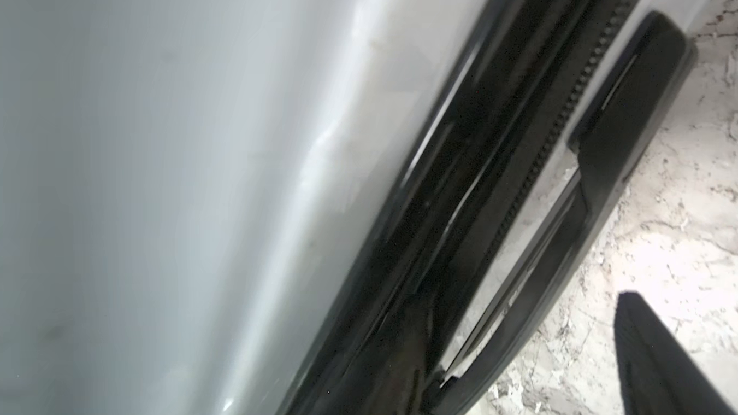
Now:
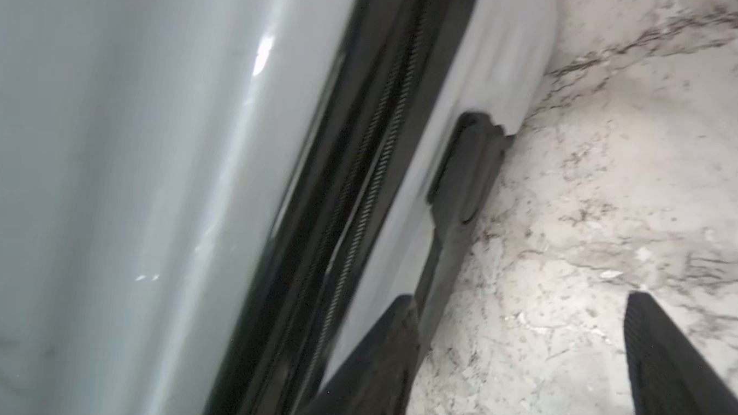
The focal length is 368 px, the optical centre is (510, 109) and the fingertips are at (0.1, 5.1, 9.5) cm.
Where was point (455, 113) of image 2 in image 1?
[647, 11]
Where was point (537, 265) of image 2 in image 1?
[667, 241]
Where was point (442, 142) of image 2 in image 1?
[621, 52]
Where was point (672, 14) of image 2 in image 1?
out of view
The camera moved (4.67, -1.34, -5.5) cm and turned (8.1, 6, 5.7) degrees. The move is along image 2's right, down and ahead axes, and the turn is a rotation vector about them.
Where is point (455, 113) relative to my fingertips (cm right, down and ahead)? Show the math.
Same point in image 1: (647, 11)
Lens distortion: small
With the camera's turn undone = (647, 11) rotated by (-8.1, -6, -5.7) degrees = (594, 57)
Disparity in x = 594 − 455 = 139 px
Pixels from centre = 594 − 510 = 84 px
Depth = (focal length × move right − pixels from centre × move ahead) / disparity = (368 × 4.67 − 84 × (-5.5)) / 139 = (1718.56 − (-462)) / 139 = 2180.56 / 139 = 15.7 cm
Right of the camera = (x − centre x) × depth / focal length = (455 − 510) × 15.7 / 368 = -2.3 cm
Down from the camera = (y − centre y) × depth / focal length = (113 − 109) × 15.7 / 368 = 0.2 cm
From the fingertips = (right, down, depth) − fingertips = (-2.3, 0.2, 15.7) − (0.1, 5.1, 9.5) = (-2.4, -4.9, 6.2) cm
Between the fingers? no
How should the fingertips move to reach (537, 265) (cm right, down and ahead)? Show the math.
Same point in image 1: (667, 241)
Lens distortion: small
With the camera's turn undone = (667, 241) rotated by (-8.1, -6, -5.7) degrees = (646, 281)
Disparity in x = 646 − 537 = 109 px
Pixels from centre = 646 − 510 = 136 px
Depth = (focal length × move right − pixels from centre × move ahead) / disparity = (368 × 4.67 − 136 × (-5.5)) / 109 = (1718.56 − (-748)) / 109 = 2466.56 / 109 = 22.6 cm
Right of the camera ≈ 1.6 cm
Down from the camera ≈ 9.0 cm
From the fingertips = (right, down, depth) − fingertips = (1.6, 9.0, 22.6) − (0.1, 5.1, 9.5) = (1.5, 3.9, 13.1) cm
Between the fingers? no
